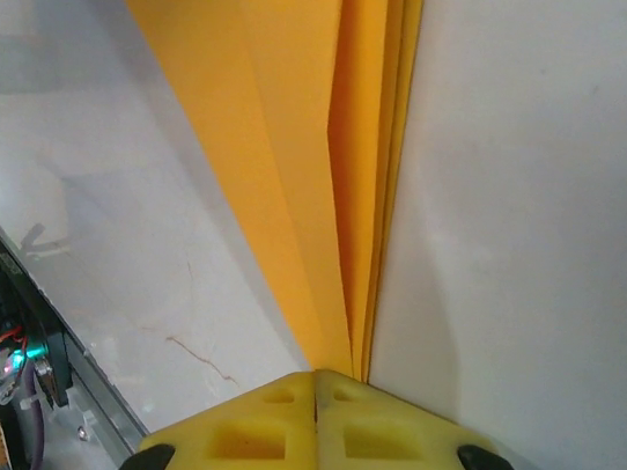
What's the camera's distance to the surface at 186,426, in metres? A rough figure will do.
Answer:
0.07 metres
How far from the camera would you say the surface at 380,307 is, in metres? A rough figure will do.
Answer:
0.08 metres
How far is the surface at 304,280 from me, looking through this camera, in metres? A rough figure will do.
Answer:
0.09 metres
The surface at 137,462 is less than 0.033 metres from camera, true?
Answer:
No
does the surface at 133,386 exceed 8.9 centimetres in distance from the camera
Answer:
Yes
